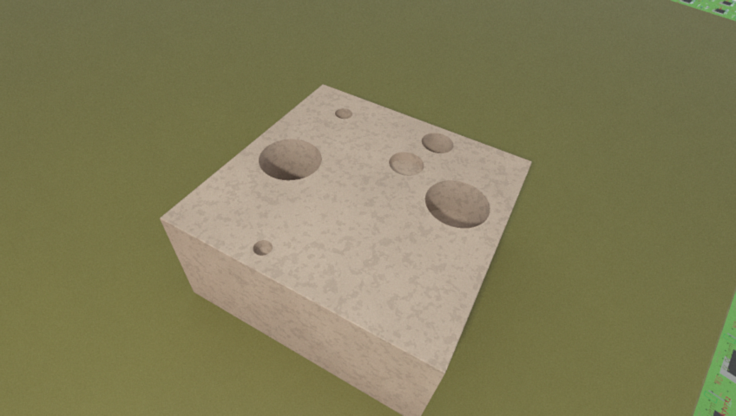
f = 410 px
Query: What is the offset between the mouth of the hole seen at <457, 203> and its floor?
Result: 2.8 cm
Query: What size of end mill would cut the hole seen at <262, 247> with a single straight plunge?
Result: 1.0 cm
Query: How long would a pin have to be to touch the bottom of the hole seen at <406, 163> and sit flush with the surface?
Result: 0.7 cm
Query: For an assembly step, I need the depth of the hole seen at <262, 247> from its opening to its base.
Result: 0.6 cm
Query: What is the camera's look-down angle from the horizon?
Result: 48 degrees
